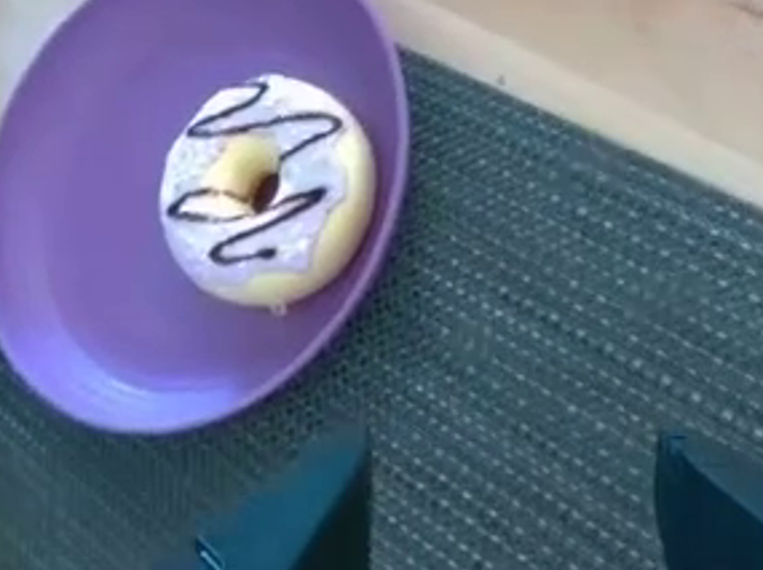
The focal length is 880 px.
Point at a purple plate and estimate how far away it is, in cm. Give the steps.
Position in the image: (105, 309)
Edges: (11, 367), (369, 9)
Apparent span = √((369 − 11)² + (367 − 9)²) = 506 px
True span ≈ 19.3 cm
Depth = focal length × true span / apparent span = 880 × 19.3 / 506 = 33.6 cm
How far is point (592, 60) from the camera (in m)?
0.305
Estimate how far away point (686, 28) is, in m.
0.295
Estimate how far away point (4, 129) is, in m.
0.367
